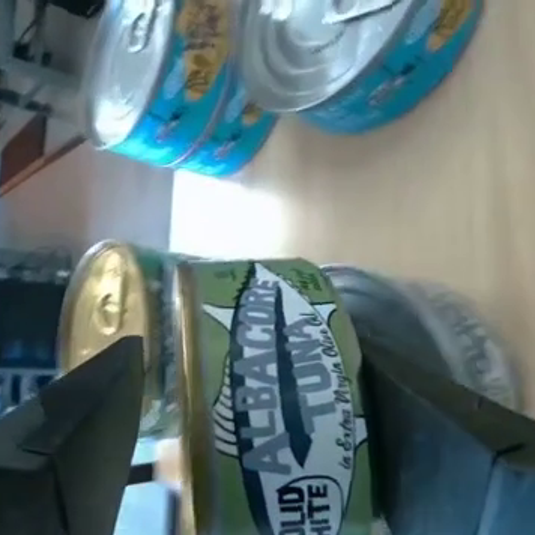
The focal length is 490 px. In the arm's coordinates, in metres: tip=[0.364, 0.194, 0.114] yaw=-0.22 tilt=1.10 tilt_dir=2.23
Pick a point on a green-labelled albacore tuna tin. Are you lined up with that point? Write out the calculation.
Green-labelled albacore tuna tin: at (275, 483)
Spot straight below the gripper: (443, 371)
Gap right in the image ≈ 0.022 m (as if seen from straight overhead; perspective puts the point's pixel left of the landing spot)
Gap up in the image ≈ -0.022 m
Image right, in the arm's axes = (cos(yaw), sin(yaw)) = (cos(-0.22), sin(-0.22)) = (0.976, -0.218)
Image up, in the arm's axes = (-sin(yaw), cos(yaw)) = (0.218, 0.976)
Move = gap right * image right + gap up * image up = 0.022 * (0.976, -0.218) + (-0.022) * (0.218, 0.976) = (0.017, -0.026) m
Target = tip + move = (0.364, 0.194) + (0.017, -0.026) = (0.381, 0.168) m
Distance to move = sqrt(0.017^2 + (-0.026)^2) = 0.031 m
Lined up (within 0.02 m)? 0.031 >= 0.02, so no
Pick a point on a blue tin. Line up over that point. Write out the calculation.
Blue tin: at (402, 39)
Spot straight below the gripper: (443, 371)
Gap right in the image ≈ 0.019 m (as if seen from straight overhead; perspective puts the point's pixel left of the landing spot)
Gap up in the image ≈ 0.094 m
Image right, in the arm's axes = (cos(yaw), sin(yaw)) = (cos(-0.22), sin(-0.22)) = (0.976, -0.218)
Image up, in the arm's axes = (-sin(yaw), cos(yaw)) = (0.218, 0.976)
Move = gap right * image right + gap up * image up = 0.019 * (0.976, -0.218) + 0.094 * (0.218, 0.976) = (0.039, 0.088) m
Target = tip + move = (0.364, 0.194) + (0.039, 0.088) = (0.403, 0.282) m
Distance to move = sqrt(0.039^2 + 0.088^2) = 0.096 m
Lined up before the move (within 0.02 m)? 0.096 >= 0.02, so no
